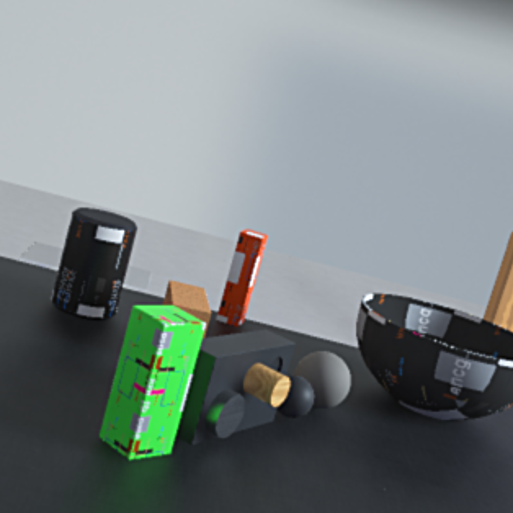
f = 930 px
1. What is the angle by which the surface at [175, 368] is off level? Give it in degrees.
roughly 90 deg
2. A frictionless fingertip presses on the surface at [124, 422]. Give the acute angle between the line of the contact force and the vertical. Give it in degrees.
roughly 90 deg
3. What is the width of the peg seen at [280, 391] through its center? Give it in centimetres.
roughly 2.7 cm
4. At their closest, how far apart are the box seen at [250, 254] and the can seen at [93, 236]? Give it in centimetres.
roughly 14.6 cm
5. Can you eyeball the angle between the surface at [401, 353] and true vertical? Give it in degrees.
roughly 10 deg
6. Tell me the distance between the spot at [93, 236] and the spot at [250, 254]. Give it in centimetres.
roughly 22.0 cm
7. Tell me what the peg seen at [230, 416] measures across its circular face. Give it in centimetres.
roughly 3.9 cm
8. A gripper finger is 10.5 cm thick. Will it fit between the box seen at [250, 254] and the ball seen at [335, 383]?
yes
